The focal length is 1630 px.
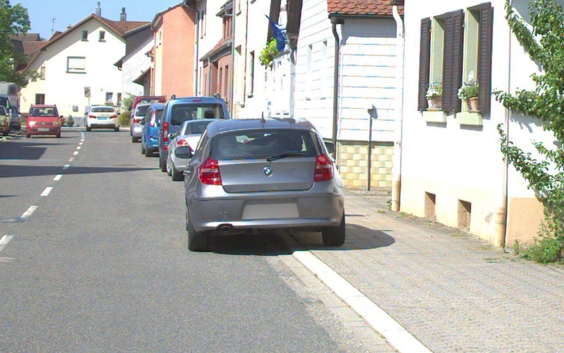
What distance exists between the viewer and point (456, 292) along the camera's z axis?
13135 millimetres

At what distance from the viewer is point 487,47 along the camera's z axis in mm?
20208

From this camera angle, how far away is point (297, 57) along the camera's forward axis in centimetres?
4205

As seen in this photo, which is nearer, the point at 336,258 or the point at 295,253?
the point at 336,258

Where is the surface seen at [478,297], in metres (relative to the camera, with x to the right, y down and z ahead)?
(1.55, 0.94, 12.84)

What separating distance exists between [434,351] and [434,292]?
3.36m

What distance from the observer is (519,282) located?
45.7 ft

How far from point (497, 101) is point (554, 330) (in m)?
8.48

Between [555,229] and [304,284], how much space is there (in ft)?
13.8

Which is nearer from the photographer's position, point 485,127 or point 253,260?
point 253,260

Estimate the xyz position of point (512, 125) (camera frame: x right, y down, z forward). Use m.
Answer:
(2.40, -0.53, 16.88)

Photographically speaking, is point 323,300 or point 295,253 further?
point 295,253

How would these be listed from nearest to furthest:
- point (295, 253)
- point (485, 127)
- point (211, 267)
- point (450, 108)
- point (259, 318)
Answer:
point (259, 318) < point (211, 267) < point (295, 253) < point (485, 127) < point (450, 108)

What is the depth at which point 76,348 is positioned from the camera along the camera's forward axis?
10223 millimetres

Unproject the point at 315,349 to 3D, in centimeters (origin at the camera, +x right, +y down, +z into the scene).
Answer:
(21, 107, 1020)

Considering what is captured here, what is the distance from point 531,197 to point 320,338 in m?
7.33

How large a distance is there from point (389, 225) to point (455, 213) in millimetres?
1349

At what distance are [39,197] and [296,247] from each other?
984 cm

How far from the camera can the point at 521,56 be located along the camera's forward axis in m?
17.6

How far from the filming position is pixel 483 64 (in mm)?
20183

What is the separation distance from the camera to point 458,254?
16459 mm

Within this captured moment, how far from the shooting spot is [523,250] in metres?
16.9

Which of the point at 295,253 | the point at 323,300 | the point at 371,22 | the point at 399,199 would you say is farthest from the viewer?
the point at 371,22
